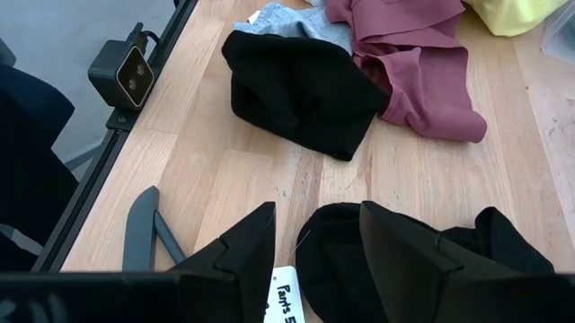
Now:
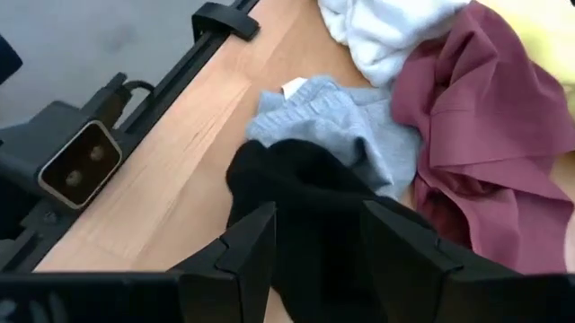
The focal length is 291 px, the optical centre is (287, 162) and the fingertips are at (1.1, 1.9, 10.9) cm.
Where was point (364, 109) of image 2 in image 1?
[308, 19]
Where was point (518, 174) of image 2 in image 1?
[423, 36]
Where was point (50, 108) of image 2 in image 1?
[107, 44]
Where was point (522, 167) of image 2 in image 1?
[426, 32]
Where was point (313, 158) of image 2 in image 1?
[277, 39]
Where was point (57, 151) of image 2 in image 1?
[121, 63]
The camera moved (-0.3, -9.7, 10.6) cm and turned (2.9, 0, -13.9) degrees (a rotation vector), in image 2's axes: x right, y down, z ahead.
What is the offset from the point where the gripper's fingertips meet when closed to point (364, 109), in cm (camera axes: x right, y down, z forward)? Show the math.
Match in image 1: (308, 19)
Lens distortion: small
With the camera's turn undone = (308, 19) rotated by (-2.9, 0, 13.9) degrees = (339, 46)
Shift in y = 46 - 109 = -63 px
Pixels from centre = 46 - 162 = -116 px
Depth = (focal length * move down - pixels from centre * move ahead) / shift = (291 * (-9.7) - (-116) * 10.6) / (-63) = (-2822.7 - (-1229.6)) / (-63) = -1593.1 / (-63) = 25.3 cm
Right of the camera = (x - centre x) * depth / focal length = (364 - 287) * 25.3 / 291 = 6.7 cm
Down from the camera = (y - centre y) * depth / focal length = (109 - 162) * 25.3 / 291 = -4.6 cm
From the fingertips = (right, down, depth) - fingertips = (6.7, -4.6, 25.3) - (1.1, 1.9, 10.9) = (5.6, -6.5, 14.4) cm
If I closed now, would that point be between the fingertips? no
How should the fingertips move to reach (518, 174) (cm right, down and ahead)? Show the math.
Match in image 1: (423, 36)
Lens distortion: small
With the camera's turn undone = (423, 36) rotated by (-2.9, 0, 13.9) degrees = (445, 88)
Shift in y = 88 - 174 = -86 px
Pixels from centre = 88 - 162 = -74 px
Depth = (focal length * move down - pixels from centre * move ahead) / shift = (291 * (-9.7) - (-74) * 10.6) / (-86) = (-2822.7 - (-784.4)) / (-86) = -2038.3 / (-86) = 23.7 cm
Right of the camera: about 19.1 cm
Down from the camera: about 1.0 cm
From the fingertips = (right, down, depth) - fingertips = (19.1, 1.0, 23.7) - (1.1, 1.9, 10.9) = (18.0, -0.9, 12.8) cm
If I closed now, would that point be between the fingertips? no
